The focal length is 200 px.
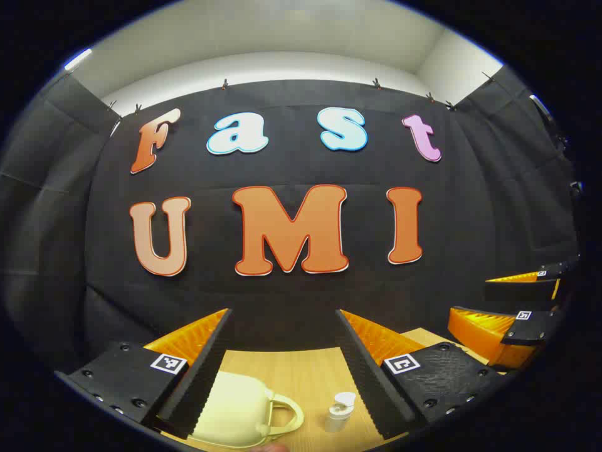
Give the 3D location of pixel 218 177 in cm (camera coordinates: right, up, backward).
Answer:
(-19.8, 13.4, -44.5)

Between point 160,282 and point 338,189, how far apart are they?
1.763ft

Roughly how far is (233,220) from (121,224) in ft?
1.189

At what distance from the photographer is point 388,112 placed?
50.1cm

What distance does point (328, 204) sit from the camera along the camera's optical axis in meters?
0.464

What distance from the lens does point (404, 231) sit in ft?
1.590

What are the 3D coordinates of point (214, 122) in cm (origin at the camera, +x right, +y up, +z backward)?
(-23.0, 32.9, -44.8)

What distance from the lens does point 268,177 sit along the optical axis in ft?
1.497

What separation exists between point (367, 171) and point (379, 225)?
156 millimetres

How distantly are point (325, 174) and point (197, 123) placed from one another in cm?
39.1

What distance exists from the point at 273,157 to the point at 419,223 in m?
0.439

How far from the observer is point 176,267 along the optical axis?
0.427 m

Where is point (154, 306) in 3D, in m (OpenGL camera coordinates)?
(-0.406, -0.256, -0.410)

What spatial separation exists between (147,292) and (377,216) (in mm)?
663

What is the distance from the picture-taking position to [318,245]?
45.7cm

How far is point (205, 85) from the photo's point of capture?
1.508ft

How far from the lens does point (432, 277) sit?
491 millimetres

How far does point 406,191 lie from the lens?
0.488m
